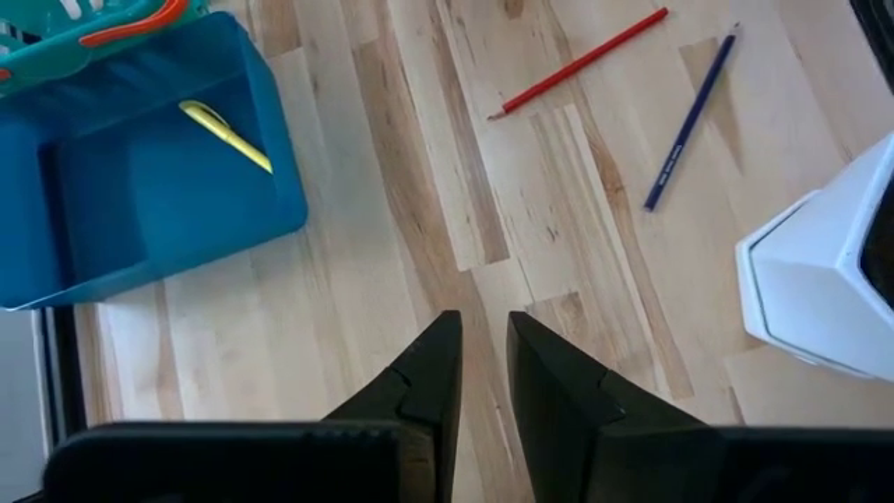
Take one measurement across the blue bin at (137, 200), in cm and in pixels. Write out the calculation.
True size ≈ 19.1 cm
Edge pixels: (92, 65), (166, 276)
Size in pixels = √((166 - 92)² + (276 - 65)²) = 224 px
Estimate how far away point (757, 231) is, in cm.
35.3
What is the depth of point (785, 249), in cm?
28.0
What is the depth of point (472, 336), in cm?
37.7
